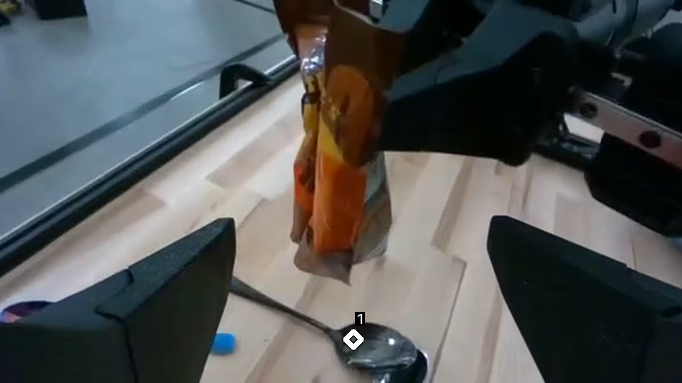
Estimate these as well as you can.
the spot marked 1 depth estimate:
33.6cm
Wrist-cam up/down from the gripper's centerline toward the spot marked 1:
down
